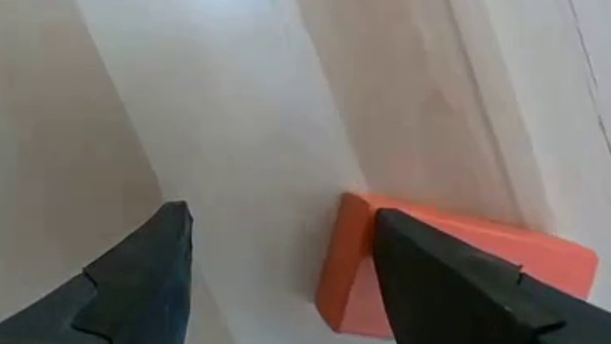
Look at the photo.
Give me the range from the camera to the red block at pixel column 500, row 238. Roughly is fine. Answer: 13 cm.
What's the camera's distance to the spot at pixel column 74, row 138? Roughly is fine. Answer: 11 cm.
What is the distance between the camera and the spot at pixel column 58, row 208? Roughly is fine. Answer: 11 cm.
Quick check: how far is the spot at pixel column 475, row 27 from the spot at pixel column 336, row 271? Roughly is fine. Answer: 7 cm.
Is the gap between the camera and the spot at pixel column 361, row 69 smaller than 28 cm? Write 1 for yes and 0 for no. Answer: 1
